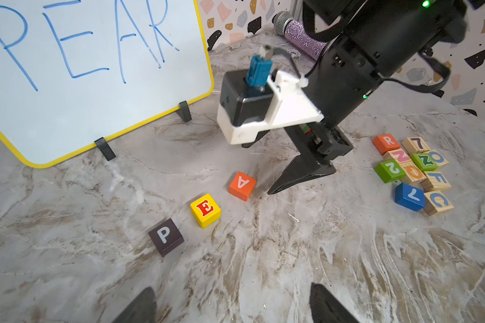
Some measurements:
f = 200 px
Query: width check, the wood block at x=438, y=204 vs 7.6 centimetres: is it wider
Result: No.
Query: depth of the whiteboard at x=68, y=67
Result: Approx. 24.9 centimetres.
